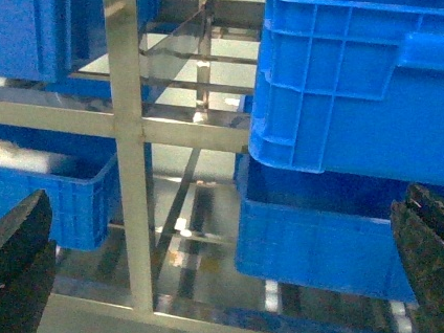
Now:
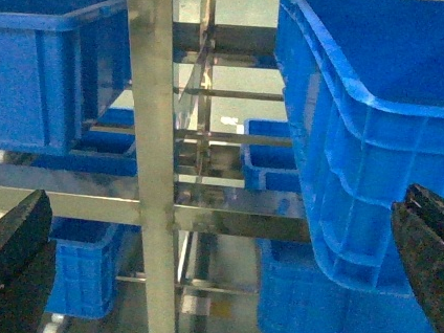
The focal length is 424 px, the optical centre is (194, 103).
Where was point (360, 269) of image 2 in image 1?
[281, 148]
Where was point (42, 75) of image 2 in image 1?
[37, 9]
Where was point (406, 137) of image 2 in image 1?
[305, 21]
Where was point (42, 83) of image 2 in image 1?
[37, 15]
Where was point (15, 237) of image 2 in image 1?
on the gripper
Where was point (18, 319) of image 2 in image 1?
on the gripper
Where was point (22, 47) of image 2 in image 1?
out of view
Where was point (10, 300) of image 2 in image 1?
on the gripper
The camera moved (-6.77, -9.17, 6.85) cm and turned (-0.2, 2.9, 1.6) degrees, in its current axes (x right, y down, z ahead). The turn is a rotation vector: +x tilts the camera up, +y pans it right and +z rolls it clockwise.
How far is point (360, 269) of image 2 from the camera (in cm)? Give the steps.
Match in image 1: (281, 148)
Lens distortion: small
With the camera's turn undone = (281, 148) rotated by (0.2, -2.9, -1.6) degrees = (260, 144)
Disparity in y = 144 − 269 = -125 px
Pixels from centre = 144 − 103 = 41 px
Depth = (focal length × move down − pixels from centre × move ahead) / disparity = (424 × (-9.17) − 41 × 6.85) / (-125) = (-3888.08 − 280.85) / (-125) = -4168.93 / (-125) = 33.4 cm
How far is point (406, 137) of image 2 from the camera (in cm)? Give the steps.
Match in image 1: (305, 21)
Lens distortion: small
With the camera's turn undone = (305, 21) rotated by (0.2, -2.9, -1.6) degrees = (280, 18)
Disparity in x = 280 − 406 = -126 px
Pixels from centre = 280 − 194 = 86 px
Depth = (focal length × move right − pixels from centre × move ahead) / disparity = (424 × (-6.77) − 86 × 6.85) / (-126) = (-2870.48 − 589.1) / (-126) = -3459.58 / (-126) = 27.5 cm
